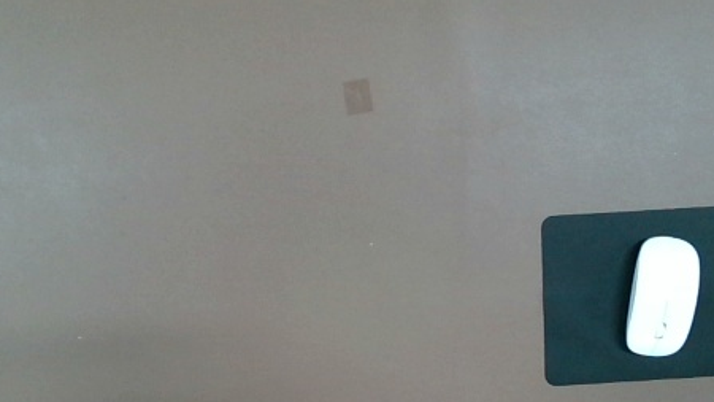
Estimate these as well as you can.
Hey, can you tell me if the white mouse is narrower than 3 centimeters? Answer yes or no.
Answer:
No
Which way does the white mouse need to move, left or right, to be horizontally centred in the photo?
Answer:
left
